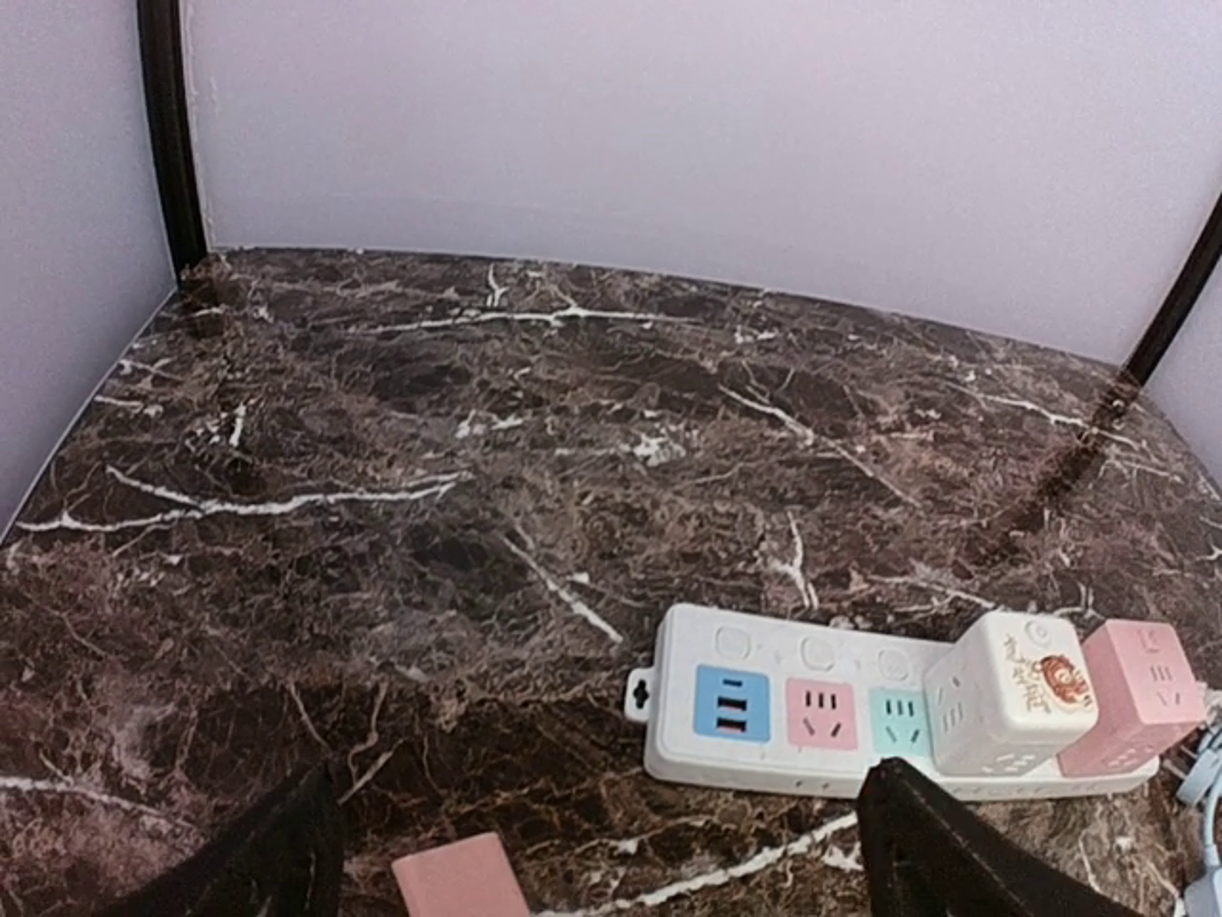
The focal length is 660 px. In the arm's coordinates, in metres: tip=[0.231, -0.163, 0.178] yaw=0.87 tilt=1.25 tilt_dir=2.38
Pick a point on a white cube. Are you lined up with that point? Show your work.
White cube: pixel (1007, 696)
Where the gripper would land if it went straight down: below the image
Gap right in the image: about 0.174 m
Gap up in the image: about 0.060 m
Image right, in the arm's axes = (cos(yaw), sin(yaw)) = (cos(0.87), sin(0.87)) = (0.645, 0.764)
Image up, in the arm's axes = (-sin(yaw), cos(yaw)) = (-0.764, 0.645)
Move = gap right * image right + gap up * image up = 0.174 * (0.645, 0.764) + 0.060 * (-0.764, 0.645) = (0.066, 0.172) m
New position = tip + move = (0.231, -0.163) + (0.066, 0.172) = (0.297, 0.009) m
Length of the move = sqrt(0.066^2 + 0.172^2) = 0.184 m
Lined up (within 0.02 m)? 0.184 >= 0.02, so no
